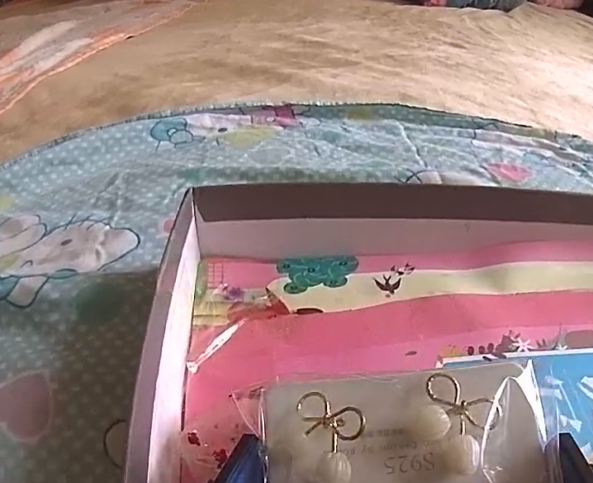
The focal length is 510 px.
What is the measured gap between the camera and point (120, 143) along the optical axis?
0.33 metres

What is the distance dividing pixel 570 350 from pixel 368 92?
11.95 inches

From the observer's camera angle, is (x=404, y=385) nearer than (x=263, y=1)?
Yes

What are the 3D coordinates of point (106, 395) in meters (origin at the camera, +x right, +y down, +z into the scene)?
(-0.072, 0.053, 0.173)

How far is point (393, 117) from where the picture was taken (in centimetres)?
38.4

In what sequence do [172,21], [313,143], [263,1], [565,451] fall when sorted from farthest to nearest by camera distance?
[263,1]
[172,21]
[313,143]
[565,451]

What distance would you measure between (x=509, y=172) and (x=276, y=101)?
19.3 cm

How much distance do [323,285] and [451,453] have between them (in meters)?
0.13

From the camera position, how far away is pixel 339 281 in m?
0.22

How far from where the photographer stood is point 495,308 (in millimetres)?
209

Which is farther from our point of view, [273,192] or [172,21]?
[172,21]

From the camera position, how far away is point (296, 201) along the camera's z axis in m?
0.23

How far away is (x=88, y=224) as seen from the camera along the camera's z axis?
0.868ft

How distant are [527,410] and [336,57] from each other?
49.2 centimetres

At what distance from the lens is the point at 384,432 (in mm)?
101

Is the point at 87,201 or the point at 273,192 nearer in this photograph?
the point at 273,192

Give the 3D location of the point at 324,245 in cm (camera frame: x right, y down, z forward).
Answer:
(1.3, 0.2, 23.6)

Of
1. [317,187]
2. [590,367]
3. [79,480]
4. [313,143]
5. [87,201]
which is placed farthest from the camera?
[313,143]

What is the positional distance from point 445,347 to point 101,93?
0.40 meters

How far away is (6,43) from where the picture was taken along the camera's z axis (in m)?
0.80

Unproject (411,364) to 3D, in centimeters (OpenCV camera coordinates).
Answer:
(4.2, 4.5, 18.1)

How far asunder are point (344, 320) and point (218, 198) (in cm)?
7.6

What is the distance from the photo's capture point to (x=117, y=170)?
311 mm
